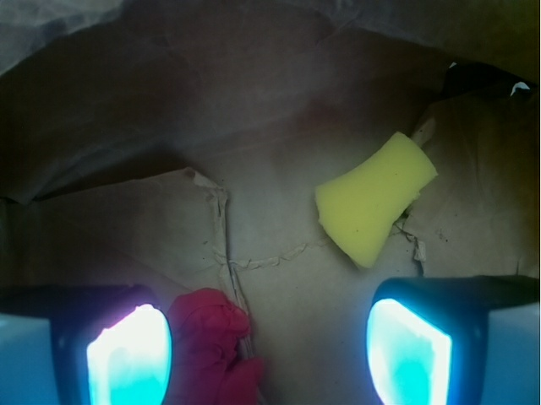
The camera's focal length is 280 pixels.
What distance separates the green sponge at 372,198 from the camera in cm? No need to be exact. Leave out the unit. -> 12
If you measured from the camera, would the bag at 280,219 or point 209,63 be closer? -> point 209,63
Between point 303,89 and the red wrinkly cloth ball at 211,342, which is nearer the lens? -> red wrinkly cloth ball at 211,342
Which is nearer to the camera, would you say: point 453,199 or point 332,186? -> point 332,186
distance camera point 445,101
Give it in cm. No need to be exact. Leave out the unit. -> 15
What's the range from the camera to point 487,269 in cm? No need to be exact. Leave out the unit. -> 15
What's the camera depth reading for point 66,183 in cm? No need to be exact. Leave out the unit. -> 13
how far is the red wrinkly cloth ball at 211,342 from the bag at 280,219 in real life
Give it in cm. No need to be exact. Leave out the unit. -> 7
